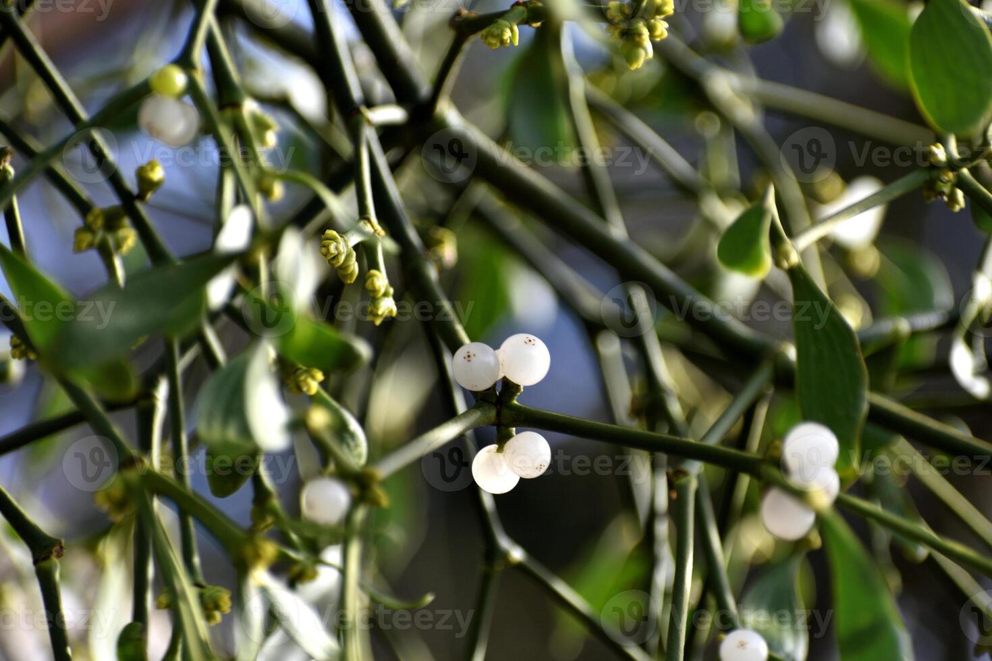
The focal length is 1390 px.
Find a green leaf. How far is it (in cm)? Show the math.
Location: (829, 369)
Opposite edges: (801, 264), (854, 475)
Size in pixels = √((854 − 801)² + (475 − 264)²) = 218 px
True size ≈ 3.3 cm
Depth = focal length × true size ÷ size in pixels = 1390 × 3.3 ÷ 218 = 21.0 cm
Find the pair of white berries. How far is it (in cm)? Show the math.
Location: (802, 475)
Opposite edges: (781, 538), (822, 425)
Size in pixels = √((822 − 781)² + (538 − 425)²) = 120 px
True size ≈ 1.7 cm
Depth = focal length × true size ÷ size in pixels = 1390 × 1.7 ÷ 120 = 19.7 cm
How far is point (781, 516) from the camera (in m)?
0.206
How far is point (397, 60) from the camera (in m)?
0.272
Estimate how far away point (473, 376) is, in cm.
19.8
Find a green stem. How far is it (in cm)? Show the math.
Location: (181, 457)
Opposite edges: (170, 338), (196, 582)
Size in pixels = √((196 − 170)² + (582 − 338)²) = 245 px
True size ≈ 4.0 cm
Depth = focal length × true size ÷ size in pixels = 1390 × 4.0 ÷ 245 = 22.7 cm
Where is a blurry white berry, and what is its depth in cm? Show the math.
Location: (169, 120)
Opposite edges: (139, 108), (198, 132)
Size in pixels = √((198 − 139)² + (132 − 108)²) = 64 px
True size ≈ 1.0 cm
Depth = focal length × true size ÷ size in pixels = 1390 × 1.0 ÷ 64 = 21.7 cm
